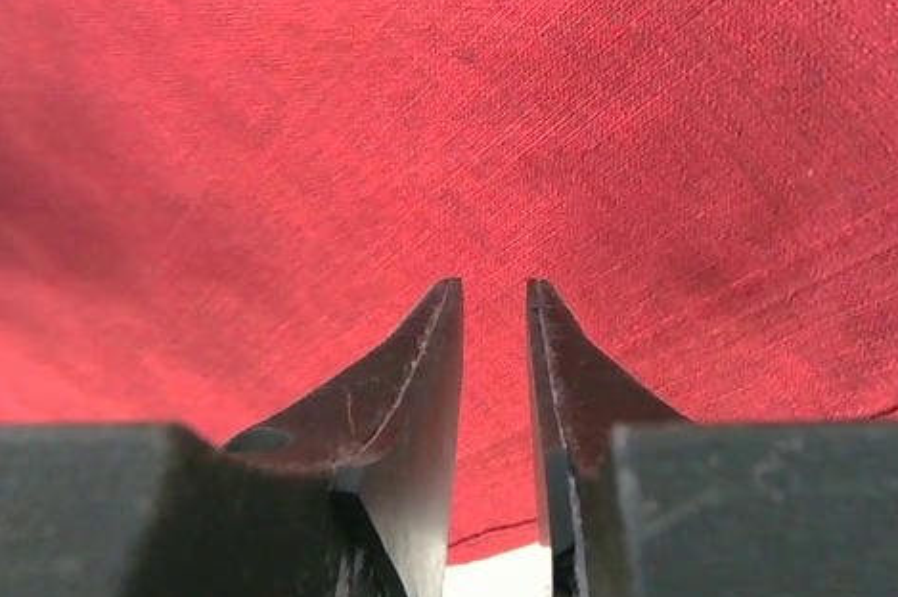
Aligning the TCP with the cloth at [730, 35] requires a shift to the right.
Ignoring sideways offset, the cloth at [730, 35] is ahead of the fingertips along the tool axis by 3.0 cm.
